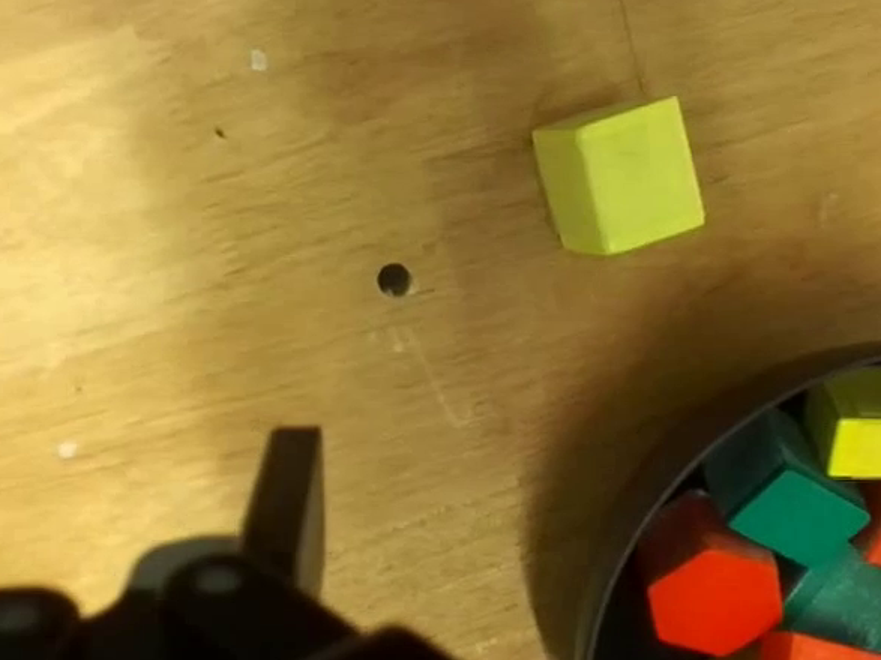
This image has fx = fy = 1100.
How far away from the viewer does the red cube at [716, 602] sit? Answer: 29 centimetres
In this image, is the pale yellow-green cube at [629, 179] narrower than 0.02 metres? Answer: No
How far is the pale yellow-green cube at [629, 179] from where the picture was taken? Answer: 28 centimetres
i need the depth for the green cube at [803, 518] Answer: 29 centimetres
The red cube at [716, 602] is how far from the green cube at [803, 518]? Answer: 3 centimetres
